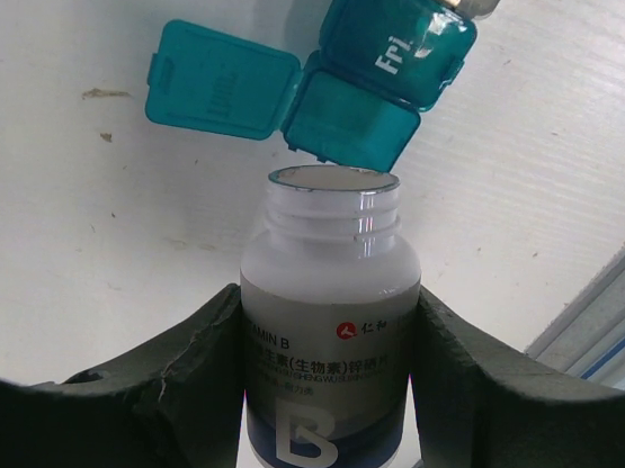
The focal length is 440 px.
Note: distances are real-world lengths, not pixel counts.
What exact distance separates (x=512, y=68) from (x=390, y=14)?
0.192 feet

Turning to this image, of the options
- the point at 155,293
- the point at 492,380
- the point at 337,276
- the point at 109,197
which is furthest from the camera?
the point at 155,293

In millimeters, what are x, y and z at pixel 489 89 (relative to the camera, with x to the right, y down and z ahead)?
(63, -51, 154)

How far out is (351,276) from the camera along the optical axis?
104 millimetres

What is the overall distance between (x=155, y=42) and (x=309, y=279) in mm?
94

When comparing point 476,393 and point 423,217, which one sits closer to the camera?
point 476,393

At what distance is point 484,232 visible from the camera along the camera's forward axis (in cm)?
19.6

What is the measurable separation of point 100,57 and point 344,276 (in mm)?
108

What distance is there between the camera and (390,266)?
10.8 centimetres

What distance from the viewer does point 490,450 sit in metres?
0.065

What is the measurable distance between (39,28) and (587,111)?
0.189m

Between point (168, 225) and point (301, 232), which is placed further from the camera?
point (168, 225)

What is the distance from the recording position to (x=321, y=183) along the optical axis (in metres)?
0.107

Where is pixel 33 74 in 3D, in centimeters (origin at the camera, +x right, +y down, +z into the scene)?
(-9.1, -5.2, 14.6)

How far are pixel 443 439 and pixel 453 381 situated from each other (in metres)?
0.017

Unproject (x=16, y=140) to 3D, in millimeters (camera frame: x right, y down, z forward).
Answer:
(-105, -33, 160)

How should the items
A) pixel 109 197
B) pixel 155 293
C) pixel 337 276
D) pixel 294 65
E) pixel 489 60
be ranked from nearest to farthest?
pixel 337 276, pixel 294 65, pixel 489 60, pixel 109 197, pixel 155 293

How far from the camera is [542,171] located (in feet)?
0.579

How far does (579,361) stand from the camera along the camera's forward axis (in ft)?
0.885

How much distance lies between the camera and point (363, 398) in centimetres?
11.3

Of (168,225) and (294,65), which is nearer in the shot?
(294,65)

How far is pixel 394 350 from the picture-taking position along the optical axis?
0.114m

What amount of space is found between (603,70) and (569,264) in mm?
97
